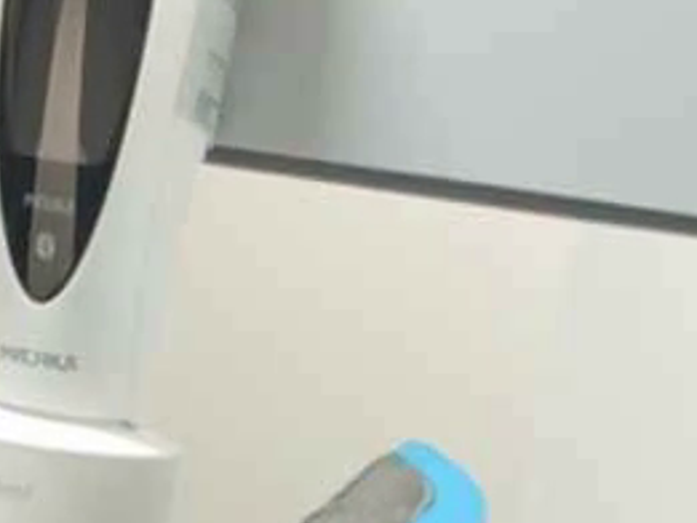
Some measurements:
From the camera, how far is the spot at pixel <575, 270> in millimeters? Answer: 464 mm or so.
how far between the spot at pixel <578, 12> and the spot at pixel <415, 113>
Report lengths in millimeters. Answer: Just about 30 mm.
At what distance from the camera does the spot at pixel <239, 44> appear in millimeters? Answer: Estimated at 201 mm.
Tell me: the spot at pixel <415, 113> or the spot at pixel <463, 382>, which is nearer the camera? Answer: It's the spot at pixel <415, 113>.
